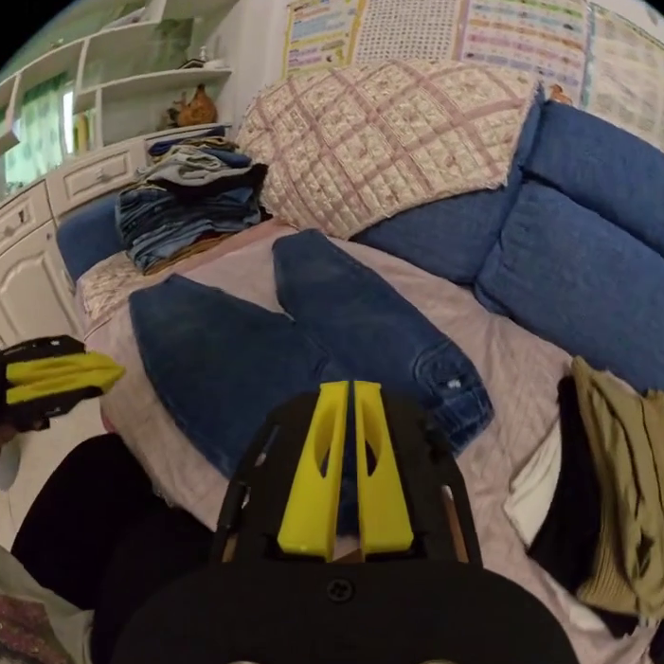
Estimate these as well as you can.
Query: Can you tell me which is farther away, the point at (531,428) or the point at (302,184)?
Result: The point at (302,184) lies farther out.
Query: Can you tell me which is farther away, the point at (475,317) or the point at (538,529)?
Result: The point at (475,317) lies farther out.
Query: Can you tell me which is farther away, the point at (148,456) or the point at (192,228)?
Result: The point at (192,228) lies farther out.
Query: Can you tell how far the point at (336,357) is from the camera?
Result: Its depth is about 61.6 centimeters.
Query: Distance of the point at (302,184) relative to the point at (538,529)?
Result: It's about 148.2 centimeters.
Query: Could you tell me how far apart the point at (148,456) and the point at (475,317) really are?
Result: About 102.3 centimeters.
